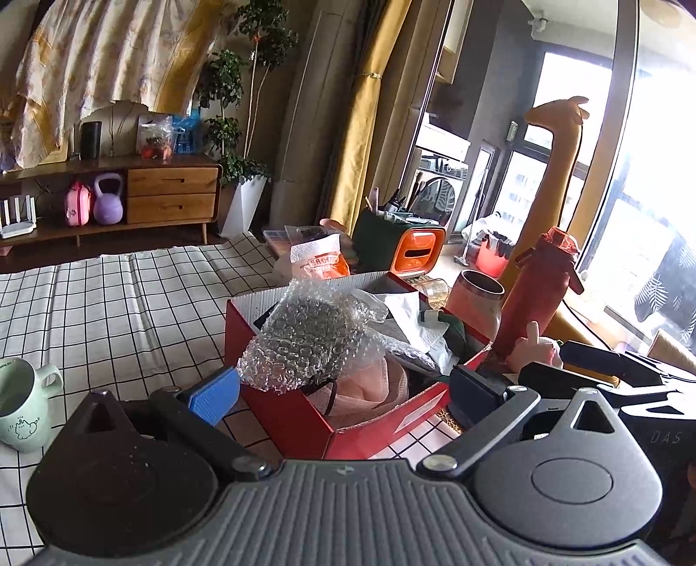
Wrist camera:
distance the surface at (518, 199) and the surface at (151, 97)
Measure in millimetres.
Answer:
2952 mm.
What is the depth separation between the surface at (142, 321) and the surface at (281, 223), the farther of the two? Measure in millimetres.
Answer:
1522 mm.
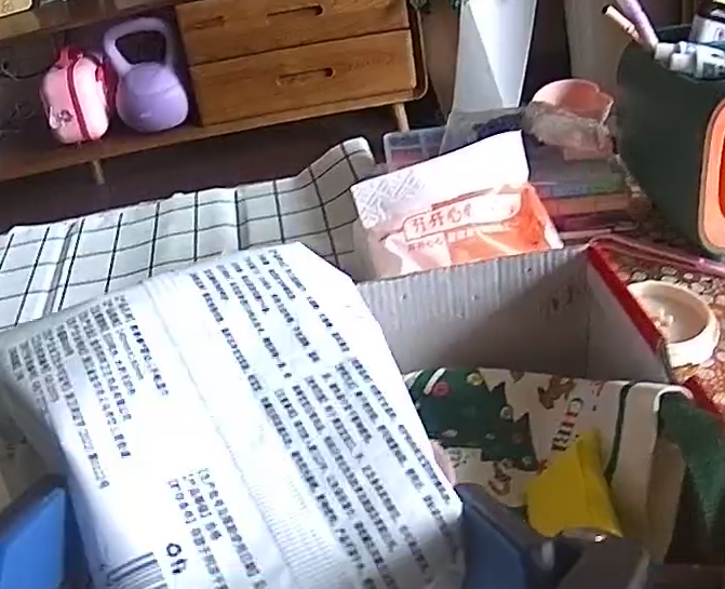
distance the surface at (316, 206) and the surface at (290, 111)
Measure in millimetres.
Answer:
1128 mm.
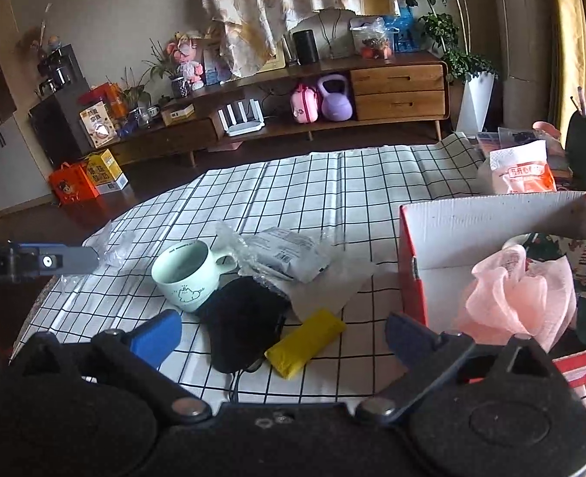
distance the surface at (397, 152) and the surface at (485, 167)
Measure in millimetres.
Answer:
230 mm.
